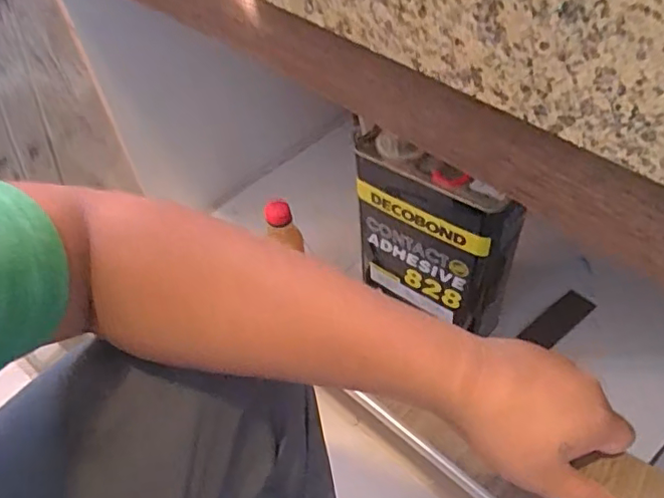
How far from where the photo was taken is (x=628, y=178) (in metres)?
0.28

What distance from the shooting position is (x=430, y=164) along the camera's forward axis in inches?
22.16

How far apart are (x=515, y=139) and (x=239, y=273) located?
16.8cm

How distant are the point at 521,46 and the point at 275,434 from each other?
0.30 m

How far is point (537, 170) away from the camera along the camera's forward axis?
1.046 feet

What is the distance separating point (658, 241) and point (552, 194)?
0.06 m

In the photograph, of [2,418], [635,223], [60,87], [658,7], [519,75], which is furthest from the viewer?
[60,87]

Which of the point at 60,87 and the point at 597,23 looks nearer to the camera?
the point at 597,23

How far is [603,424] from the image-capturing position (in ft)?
1.05

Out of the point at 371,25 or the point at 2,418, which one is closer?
the point at 371,25

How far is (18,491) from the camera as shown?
35.2 centimetres

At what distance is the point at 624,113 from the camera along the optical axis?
229mm

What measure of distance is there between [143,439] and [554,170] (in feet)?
0.95

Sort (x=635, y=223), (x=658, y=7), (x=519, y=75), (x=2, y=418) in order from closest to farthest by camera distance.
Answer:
(x=658, y=7)
(x=519, y=75)
(x=635, y=223)
(x=2, y=418)

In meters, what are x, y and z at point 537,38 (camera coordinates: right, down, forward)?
(0.084, -0.082, 0.244)

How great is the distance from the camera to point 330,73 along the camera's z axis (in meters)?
0.43

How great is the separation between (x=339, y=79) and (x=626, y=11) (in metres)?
0.23

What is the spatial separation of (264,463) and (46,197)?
0.23 metres

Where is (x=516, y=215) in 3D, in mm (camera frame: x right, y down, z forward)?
(180, -28, 558)

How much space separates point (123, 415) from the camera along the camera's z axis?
35.3cm

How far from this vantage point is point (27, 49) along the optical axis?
758mm

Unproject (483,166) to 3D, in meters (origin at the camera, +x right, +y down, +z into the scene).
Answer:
(0.091, -0.046, 0.347)
